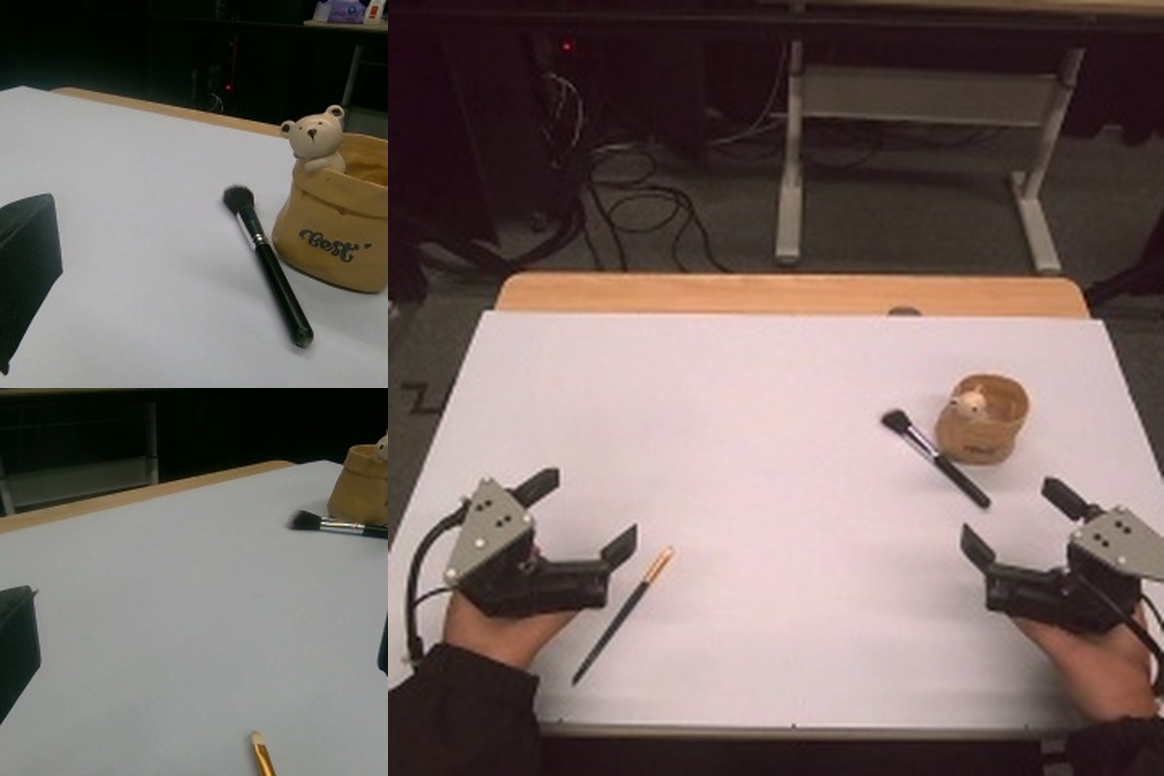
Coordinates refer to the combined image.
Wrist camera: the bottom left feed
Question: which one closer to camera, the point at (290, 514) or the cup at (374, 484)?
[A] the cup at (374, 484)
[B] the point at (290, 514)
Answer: [A] the cup at (374, 484)

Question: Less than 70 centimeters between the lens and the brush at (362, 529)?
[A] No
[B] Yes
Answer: [B] Yes

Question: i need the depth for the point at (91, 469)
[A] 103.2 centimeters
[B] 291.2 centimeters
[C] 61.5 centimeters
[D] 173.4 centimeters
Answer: [D] 173.4 centimeters

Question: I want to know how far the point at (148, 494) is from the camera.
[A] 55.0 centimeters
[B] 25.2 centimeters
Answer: [A] 55.0 centimeters

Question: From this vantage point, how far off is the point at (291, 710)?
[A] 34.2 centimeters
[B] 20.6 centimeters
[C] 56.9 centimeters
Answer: [B] 20.6 centimeters

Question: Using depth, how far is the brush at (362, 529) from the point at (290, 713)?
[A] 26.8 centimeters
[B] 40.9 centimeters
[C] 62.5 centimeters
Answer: [A] 26.8 centimeters

